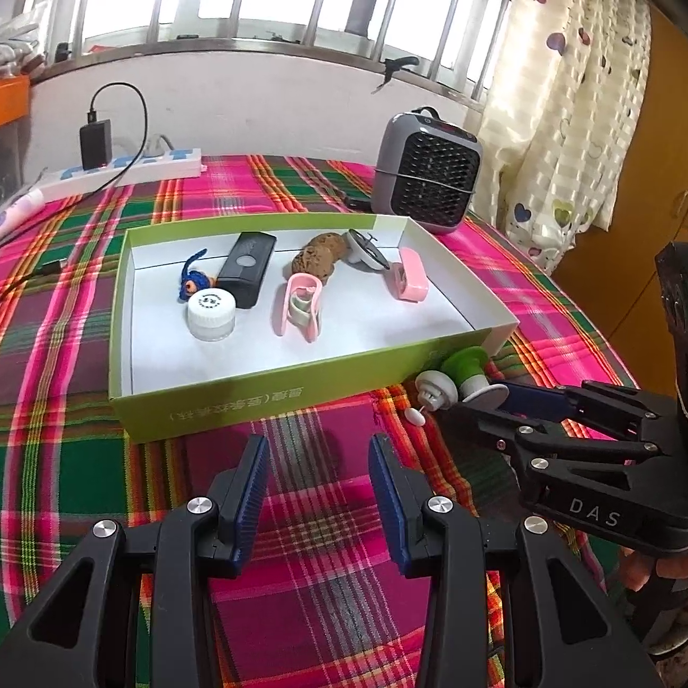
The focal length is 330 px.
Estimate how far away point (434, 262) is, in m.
0.259
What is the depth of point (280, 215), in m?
0.227
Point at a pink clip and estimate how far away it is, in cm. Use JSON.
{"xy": [301, 307], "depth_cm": 19.4}
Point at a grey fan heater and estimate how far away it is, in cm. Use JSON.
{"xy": [428, 163], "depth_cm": 27.6}
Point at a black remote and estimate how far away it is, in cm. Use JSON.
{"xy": [243, 273], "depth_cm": 18.9}
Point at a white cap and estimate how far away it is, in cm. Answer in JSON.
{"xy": [210, 307], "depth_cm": 16.9}
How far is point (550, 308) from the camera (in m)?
0.301
